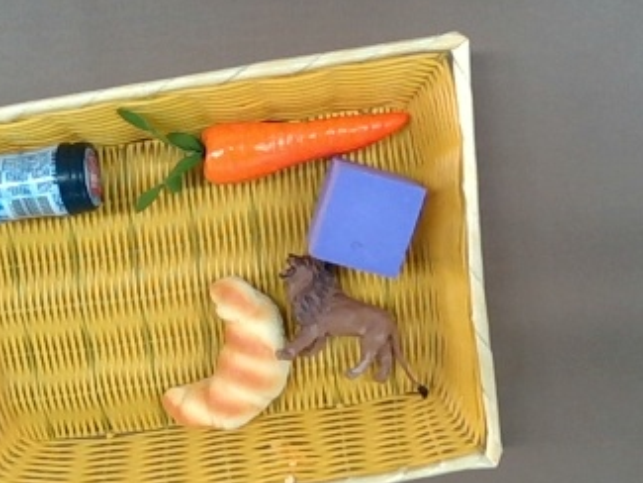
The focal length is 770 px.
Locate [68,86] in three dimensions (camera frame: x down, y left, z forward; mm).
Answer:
(-109, 178, 534)

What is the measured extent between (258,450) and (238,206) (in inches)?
7.02

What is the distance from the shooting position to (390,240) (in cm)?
49.6

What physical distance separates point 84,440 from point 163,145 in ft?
0.77

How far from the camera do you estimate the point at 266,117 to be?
1.705 feet

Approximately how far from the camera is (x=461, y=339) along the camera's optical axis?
1.719ft

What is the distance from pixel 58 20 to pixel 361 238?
258mm

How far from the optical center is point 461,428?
54.1cm

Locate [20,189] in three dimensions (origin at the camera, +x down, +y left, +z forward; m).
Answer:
(-0.034, 0.196, 0.494)

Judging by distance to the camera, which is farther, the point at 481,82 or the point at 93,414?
the point at 93,414

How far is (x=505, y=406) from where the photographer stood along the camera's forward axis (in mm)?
585

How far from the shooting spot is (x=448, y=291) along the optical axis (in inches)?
20.92

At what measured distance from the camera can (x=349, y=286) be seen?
0.56 meters

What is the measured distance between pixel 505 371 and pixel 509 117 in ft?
0.62

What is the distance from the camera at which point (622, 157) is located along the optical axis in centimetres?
55.2

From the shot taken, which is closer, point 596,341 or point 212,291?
point 212,291

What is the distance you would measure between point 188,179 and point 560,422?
13.22 inches

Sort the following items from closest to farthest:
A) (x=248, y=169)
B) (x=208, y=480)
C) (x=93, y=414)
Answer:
(x=248, y=169), (x=208, y=480), (x=93, y=414)

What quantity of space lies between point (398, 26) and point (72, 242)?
0.913 ft

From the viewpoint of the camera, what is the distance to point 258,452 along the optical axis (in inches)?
21.95

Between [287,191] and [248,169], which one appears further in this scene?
[287,191]

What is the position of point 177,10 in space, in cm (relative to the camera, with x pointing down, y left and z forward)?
(-15.9, 10.0, 52.6)

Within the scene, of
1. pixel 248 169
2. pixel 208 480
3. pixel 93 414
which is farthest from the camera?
pixel 93 414
